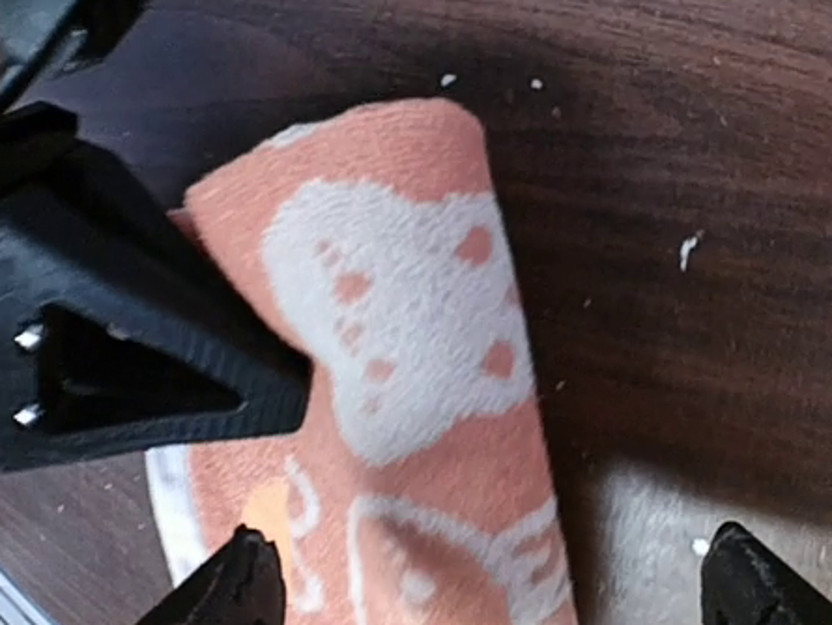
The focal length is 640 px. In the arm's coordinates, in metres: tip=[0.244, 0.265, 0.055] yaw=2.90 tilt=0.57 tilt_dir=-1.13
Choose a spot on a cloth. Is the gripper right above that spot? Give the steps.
Cloth: pixel (408, 506)
Where the gripper would land: (516, 534)
Error right in the image ≈ -0.017 m
Error up in the image ≈ 0.007 m
Image right, in the arm's axes = (cos(yaw), sin(yaw)) = (cos(2.90), sin(2.90)) = (-0.971, 0.239)
Image up, in the arm's axes = (-sin(yaw), cos(yaw)) = (-0.239, -0.971)
Move = error right * image right + error up * image up = -0.017 * (-0.971, 0.239) + 0.007 * (-0.239, -0.971) = (0.015, -0.011) m
Goal = tip + move = (0.244, 0.265) + (0.015, -0.011) = (0.259, 0.254) m
Distance to move = sqrt(0.015^2 + (-0.011)^2) = 0.019 m
Lined up (within 0.02 m)? 0.019 < 0.02, so yes
